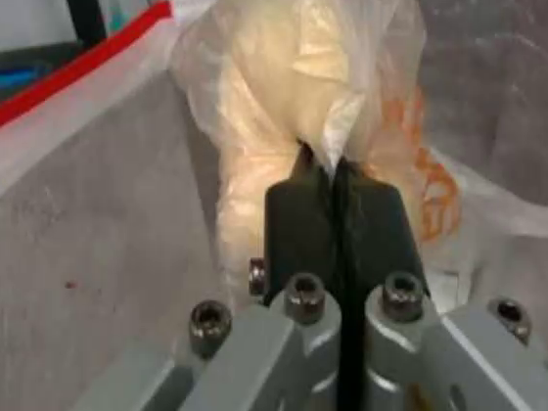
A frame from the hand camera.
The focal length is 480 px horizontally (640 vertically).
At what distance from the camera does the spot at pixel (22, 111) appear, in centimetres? roughly 21.0 cm
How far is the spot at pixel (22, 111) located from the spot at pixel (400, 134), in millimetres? roughly 163 mm
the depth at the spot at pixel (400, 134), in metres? roughly 0.150 m
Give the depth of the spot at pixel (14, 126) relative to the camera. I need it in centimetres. roughly 20.6 cm
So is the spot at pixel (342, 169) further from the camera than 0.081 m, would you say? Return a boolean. true
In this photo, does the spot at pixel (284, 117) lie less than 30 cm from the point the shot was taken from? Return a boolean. true
